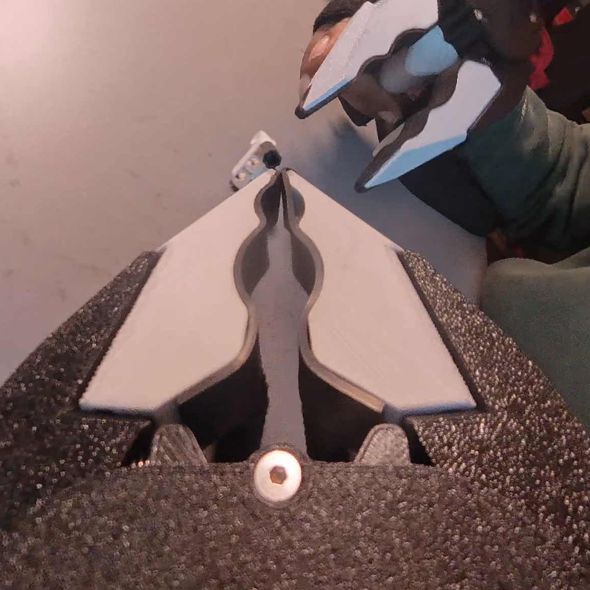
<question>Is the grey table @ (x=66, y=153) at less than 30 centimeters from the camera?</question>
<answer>yes</answer>
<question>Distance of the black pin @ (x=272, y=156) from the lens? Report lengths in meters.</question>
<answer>around 0.196 meters</answer>
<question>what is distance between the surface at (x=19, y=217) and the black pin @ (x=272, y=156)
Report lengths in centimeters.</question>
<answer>around 11.1 centimeters</answer>
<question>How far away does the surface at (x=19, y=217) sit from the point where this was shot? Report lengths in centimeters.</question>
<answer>around 14.0 centimeters</answer>
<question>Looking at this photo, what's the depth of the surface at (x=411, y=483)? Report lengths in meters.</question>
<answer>around 0.057 meters</answer>
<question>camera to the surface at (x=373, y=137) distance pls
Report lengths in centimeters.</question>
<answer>around 33.8 centimeters</answer>
